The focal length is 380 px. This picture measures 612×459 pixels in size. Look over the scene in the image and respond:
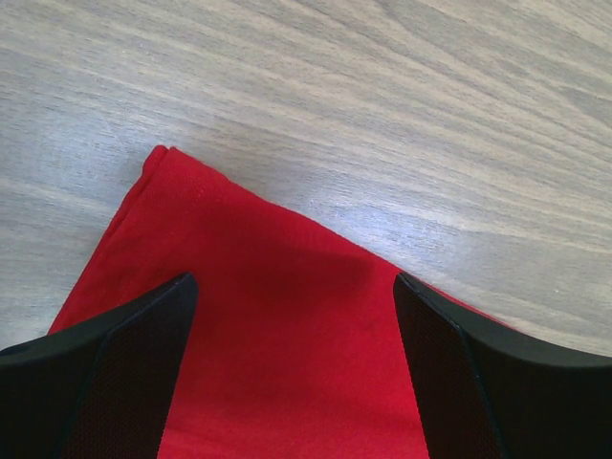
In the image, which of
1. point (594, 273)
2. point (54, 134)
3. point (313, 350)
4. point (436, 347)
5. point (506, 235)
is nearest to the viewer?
point (436, 347)

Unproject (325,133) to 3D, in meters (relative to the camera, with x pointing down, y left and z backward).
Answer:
(-0.044, -0.007, -0.164)

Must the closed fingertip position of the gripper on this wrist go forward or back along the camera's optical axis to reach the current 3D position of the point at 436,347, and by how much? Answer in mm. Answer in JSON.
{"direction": "back", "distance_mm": 47}

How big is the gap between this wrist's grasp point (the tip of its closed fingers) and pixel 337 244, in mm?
31

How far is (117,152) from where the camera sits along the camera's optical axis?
142 millimetres

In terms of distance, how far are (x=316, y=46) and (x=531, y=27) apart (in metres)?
0.11

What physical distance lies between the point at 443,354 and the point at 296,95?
0.12 metres

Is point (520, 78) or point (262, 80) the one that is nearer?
point (262, 80)

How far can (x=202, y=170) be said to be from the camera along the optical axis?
0.15 m

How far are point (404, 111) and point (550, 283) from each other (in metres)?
0.13

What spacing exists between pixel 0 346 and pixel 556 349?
179mm

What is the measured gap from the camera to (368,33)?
0.535 ft

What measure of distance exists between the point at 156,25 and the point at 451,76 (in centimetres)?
13.1

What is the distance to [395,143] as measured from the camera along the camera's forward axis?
17.3cm

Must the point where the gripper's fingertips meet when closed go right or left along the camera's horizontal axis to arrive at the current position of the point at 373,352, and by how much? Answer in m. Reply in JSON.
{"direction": "right", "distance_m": 0.038}

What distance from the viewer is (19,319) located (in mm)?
140

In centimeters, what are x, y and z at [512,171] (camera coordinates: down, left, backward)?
(-3.3, -10.6, -19.4)

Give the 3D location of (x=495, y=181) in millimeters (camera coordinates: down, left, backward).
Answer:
(-27, -96, -192)

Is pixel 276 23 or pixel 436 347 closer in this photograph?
pixel 436 347

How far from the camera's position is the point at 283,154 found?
0.524ft

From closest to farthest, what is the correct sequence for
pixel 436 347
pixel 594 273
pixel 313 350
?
pixel 436 347, pixel 313 350, pixel 594 273

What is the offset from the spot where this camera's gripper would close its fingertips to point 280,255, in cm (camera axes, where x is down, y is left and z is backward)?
(-0.9, 0.6, -1.2)

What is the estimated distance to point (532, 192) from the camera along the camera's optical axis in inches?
7.83

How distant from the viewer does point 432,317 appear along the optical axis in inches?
4.14

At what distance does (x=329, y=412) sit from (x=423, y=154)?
131mm

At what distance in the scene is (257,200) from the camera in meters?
0.16

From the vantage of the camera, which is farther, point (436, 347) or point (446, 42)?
point (446, 42)
